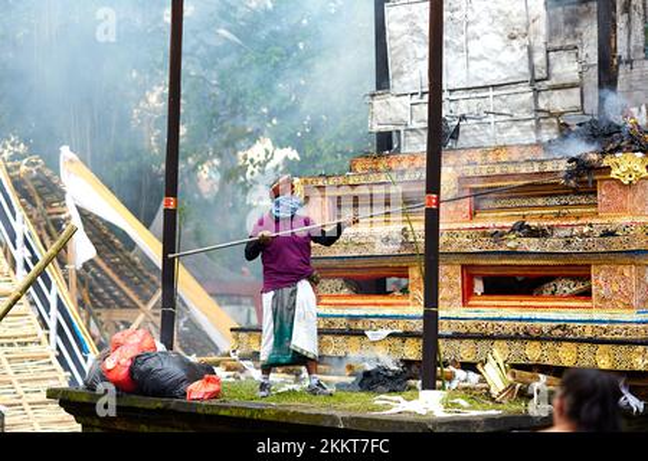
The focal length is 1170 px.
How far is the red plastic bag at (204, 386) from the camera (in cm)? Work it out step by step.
Edge pixels: (186, 389), (221, 389)
Physical size ≈ 28.9 cm
Size in the image = 221 - 186 = 35 px
Depth = focal length × physical size / size in the image = 1170 × 28.9 / 35 = 966.1 cm
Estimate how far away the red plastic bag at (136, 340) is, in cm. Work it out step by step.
Edge pixels: (110, 343), (155, 341)
Physical size ≈ 39.2 cm
Size in the image = √((155 - 110)² + (343 - 341)²) = 45 px
Depth = focal length × physical size / size in the image = 1170 × 39.2 / 45 = 1019.2 cm
